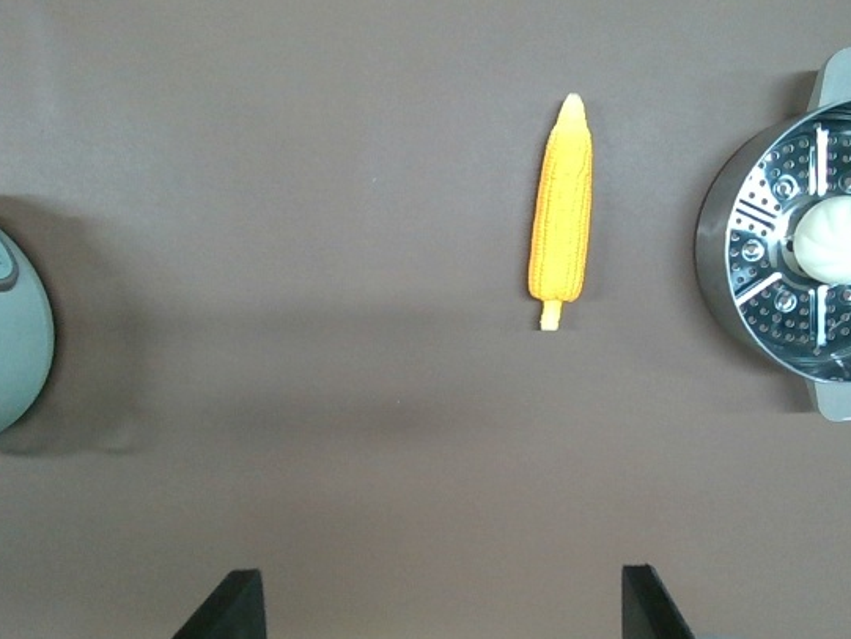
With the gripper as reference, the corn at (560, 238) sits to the right.
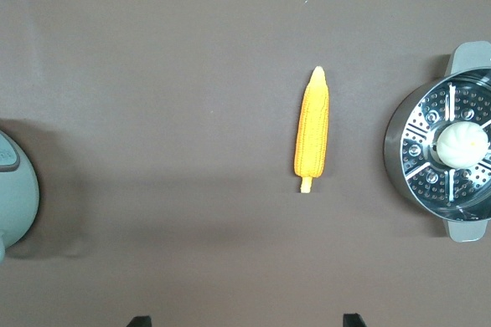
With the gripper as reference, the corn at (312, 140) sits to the right.
